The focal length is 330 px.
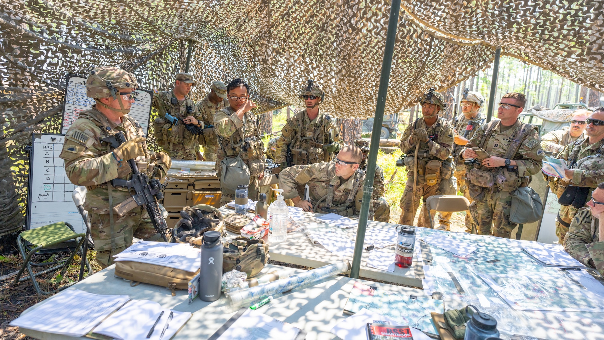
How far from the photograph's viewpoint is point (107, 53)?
368cm

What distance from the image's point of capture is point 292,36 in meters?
3.83

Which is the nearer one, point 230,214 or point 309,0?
point 230,214

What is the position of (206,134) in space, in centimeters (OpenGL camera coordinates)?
(-149, 55, -508)

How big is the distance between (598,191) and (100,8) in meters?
4.32

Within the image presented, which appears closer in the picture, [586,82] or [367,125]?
[586,82]

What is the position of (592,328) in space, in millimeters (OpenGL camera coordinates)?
(1249, -684, -1401)

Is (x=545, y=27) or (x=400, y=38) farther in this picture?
(x=400, y=38)

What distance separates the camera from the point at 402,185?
757 cm

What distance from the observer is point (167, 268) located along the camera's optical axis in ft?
5.03

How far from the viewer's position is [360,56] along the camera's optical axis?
3.65 m

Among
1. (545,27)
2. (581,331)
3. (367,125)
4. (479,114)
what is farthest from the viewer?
(367,125)

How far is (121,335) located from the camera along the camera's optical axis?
1186mm

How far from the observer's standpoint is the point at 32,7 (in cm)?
307

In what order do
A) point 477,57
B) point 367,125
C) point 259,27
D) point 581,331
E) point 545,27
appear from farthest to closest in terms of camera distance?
point 367,125, point 259,27, point 477,57, point 545,27, point 581,331

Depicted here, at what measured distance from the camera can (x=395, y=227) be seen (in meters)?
2.52

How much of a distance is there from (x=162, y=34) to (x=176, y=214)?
2.23 metres

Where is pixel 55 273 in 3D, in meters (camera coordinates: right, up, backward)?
(-2.44, -1.02, -3.21)

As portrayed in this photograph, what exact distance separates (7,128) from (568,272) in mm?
4793

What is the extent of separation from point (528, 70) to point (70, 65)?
6013 cm

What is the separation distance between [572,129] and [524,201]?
7.35 ft

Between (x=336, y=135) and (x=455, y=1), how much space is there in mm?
2192

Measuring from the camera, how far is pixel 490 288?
167 centimetres
